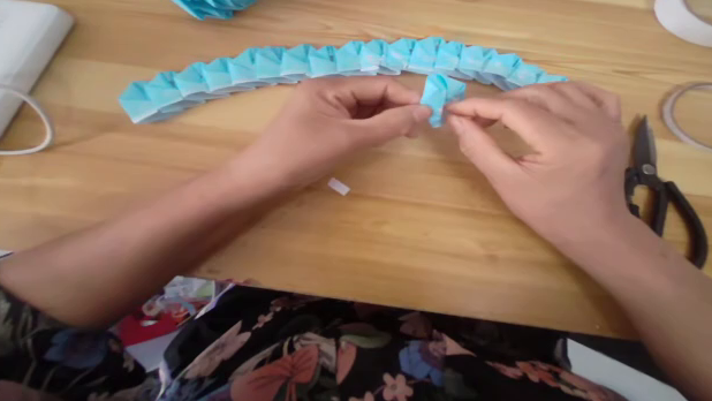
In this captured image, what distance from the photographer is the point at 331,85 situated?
190 millimetres

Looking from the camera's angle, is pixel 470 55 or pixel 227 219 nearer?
pixel 227 219

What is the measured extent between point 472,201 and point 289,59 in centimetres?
19.9

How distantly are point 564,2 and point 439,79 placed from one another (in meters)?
0.20

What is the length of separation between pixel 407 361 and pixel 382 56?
0.26 meters

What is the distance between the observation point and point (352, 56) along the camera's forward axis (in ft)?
0.84

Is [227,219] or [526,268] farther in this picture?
[526,268]

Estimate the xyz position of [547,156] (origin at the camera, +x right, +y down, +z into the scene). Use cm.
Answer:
(9.2, -2.7, 16.9)

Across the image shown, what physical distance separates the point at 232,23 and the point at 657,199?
14.91 inches

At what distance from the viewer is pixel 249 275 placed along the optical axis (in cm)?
27.7

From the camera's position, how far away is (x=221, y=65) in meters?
0.26

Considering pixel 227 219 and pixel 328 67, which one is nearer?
pixel 227 219

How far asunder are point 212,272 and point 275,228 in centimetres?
5.3

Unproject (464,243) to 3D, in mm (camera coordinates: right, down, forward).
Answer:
(76, 37, 270)

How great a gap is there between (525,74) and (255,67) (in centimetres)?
21.0

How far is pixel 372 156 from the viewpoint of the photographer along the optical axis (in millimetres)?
277

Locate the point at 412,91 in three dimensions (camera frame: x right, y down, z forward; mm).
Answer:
(33, -83, 199)

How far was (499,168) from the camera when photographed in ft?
0.63

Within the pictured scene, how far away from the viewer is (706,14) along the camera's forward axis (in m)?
0.26

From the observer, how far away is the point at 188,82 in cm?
25.8

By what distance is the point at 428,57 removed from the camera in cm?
25.4
